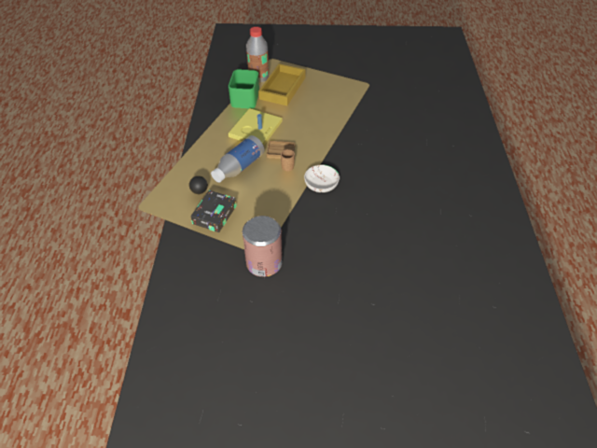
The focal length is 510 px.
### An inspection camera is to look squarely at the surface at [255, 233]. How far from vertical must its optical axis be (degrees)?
About 0°

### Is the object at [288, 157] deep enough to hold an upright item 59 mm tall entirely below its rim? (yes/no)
No

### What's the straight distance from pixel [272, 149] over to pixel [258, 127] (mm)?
About 79 mm

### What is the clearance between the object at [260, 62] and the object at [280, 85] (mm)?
About 16 mm

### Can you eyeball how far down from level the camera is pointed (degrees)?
About 50°

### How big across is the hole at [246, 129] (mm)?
About 31 mm

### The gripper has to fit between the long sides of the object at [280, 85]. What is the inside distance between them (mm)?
About 72 mm

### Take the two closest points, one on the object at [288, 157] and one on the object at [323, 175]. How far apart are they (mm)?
About 43 mm

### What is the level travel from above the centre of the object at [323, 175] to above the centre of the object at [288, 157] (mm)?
About 99 mm

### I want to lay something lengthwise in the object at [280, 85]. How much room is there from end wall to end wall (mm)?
About 132 mm

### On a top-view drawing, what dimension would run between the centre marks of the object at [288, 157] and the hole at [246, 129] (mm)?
About 164 mm

